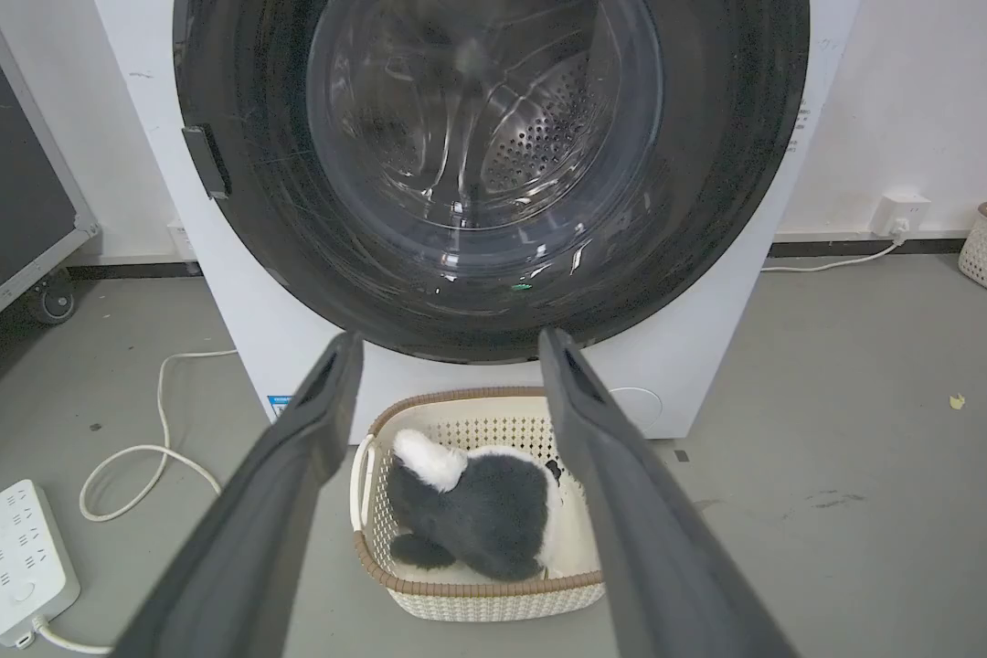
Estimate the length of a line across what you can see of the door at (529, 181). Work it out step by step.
Real size ≈ 47.5 cm
Endpoints: (203, 181), (770, 181)
Size in pixels = 770 - 203 = 567 px
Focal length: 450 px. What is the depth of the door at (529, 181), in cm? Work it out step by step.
Distance from the camera = focal length * real size / size in pixels = 450 * 47.5 / 567 = 37.7 cm
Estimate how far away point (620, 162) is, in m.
0.43
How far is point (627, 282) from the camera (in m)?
0.43
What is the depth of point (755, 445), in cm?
67.6
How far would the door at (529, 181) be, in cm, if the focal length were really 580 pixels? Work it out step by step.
Distance from the camera = focal length * real size / size in pixels = 580 * 47.5 / 567 = 48.6 cm
